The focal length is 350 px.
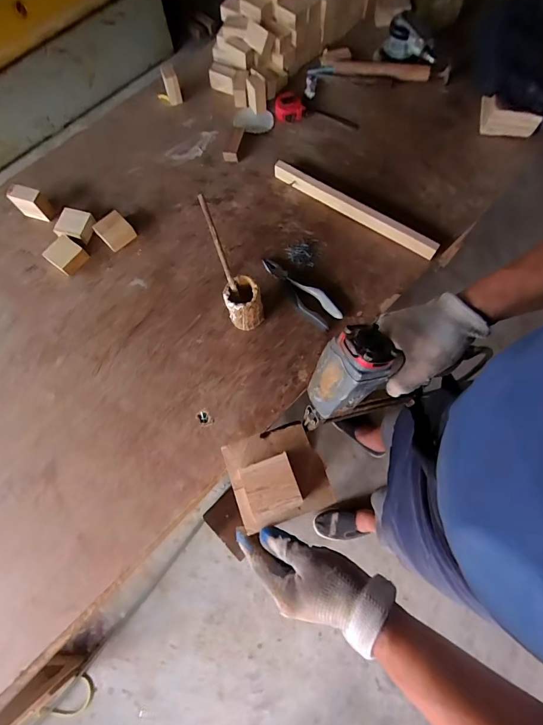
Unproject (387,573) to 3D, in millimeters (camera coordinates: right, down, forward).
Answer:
(403, 735, 1206)

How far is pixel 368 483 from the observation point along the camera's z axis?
1.229m

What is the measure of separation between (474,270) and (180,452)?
1.332m

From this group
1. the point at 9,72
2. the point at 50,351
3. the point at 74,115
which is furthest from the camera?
the point at 74,115

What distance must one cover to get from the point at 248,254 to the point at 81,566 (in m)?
0.625

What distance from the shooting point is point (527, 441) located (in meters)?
0.242

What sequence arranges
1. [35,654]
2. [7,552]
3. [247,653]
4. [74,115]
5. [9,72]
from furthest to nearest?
[74,115] > [9,72] > [247,653] > [7,552] > [35,654]

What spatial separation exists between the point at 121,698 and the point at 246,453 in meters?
1.204

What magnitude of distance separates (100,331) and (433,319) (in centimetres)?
59.0

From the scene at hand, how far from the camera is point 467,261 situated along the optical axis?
1336 mm

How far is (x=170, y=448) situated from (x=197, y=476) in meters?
0.069

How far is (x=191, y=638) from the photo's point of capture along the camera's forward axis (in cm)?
111.7

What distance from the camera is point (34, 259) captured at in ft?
2.348

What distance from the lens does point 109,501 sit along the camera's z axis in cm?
57.6

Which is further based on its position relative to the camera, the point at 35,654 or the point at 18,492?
the point at 18,492

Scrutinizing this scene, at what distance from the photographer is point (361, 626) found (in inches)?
12.81

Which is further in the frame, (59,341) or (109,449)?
(59,341)

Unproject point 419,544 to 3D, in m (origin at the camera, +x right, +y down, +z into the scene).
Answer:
(0.226, 0.277, 0.527)

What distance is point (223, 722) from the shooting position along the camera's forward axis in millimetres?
1043

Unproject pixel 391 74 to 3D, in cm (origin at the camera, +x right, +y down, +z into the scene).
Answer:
(25.5, -61.1, 74.5)

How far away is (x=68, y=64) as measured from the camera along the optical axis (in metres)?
1.403

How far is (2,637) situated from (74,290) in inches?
23.26
